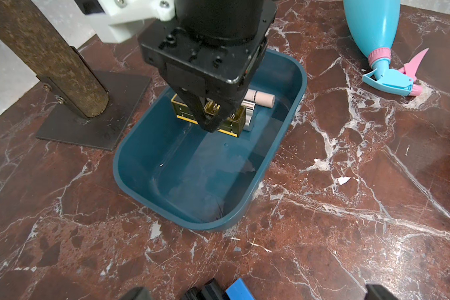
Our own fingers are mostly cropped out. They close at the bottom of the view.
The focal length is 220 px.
* **gripper-frame vertical shift to the light blue spray bottle seen at (375, 20):** 5.1 inches up
* **the light blue spray bottle seen at (375, 20) left/right of gripper:** right
* **gripper-closest of the storage box seen at (198, 173) and the flat dark metal plate seen at (96, 119):** the storage box
* **the light blue spray bottle seen at (375, 20) depth (from camera):** 13.5 inches
